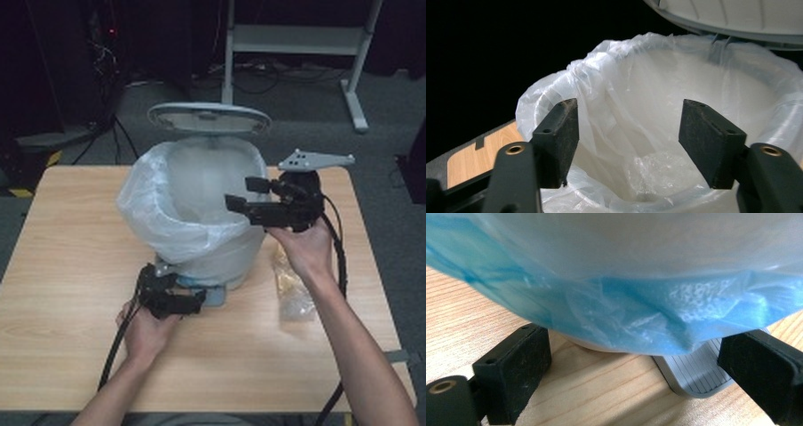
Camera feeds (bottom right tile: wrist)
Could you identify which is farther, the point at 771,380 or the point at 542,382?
the point at 542,382

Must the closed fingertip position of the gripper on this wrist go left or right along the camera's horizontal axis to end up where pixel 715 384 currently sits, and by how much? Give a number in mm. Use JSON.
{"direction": "right", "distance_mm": 42}

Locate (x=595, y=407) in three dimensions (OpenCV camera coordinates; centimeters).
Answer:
(-0.9, 4.2, 9.2)

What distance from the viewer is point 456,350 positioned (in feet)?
0.314

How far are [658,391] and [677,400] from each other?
0.011 meters

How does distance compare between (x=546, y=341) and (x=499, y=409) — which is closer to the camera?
(x=499, y=409)

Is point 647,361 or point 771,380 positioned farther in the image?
point 647,361

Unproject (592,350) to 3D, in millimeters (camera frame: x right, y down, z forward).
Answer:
(-13, 17, 106)

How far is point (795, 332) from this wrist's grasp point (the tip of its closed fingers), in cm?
11.5

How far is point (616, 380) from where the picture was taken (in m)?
0.099

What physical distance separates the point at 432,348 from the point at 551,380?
2.40 inches

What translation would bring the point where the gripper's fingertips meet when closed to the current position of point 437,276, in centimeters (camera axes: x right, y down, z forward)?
(-11.6, -3.4, 0.2)

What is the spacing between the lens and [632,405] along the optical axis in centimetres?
9.4

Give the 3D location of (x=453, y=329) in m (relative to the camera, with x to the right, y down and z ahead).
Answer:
(-0.085, 0.005, 0.101)

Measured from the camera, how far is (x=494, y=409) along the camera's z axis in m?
0.061

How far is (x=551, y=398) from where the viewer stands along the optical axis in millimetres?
91

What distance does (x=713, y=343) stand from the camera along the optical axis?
108mm

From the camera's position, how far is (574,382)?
0.316 ft

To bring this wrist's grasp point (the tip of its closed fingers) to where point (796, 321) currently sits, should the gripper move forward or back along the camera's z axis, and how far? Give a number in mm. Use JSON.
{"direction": "forward", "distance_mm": 22}

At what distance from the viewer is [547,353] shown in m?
0.091

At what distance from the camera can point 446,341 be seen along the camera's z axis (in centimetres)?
9.7

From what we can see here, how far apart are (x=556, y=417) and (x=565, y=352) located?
0.102 feet

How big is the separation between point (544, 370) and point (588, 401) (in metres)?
0.026

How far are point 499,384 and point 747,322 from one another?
7.2 cm
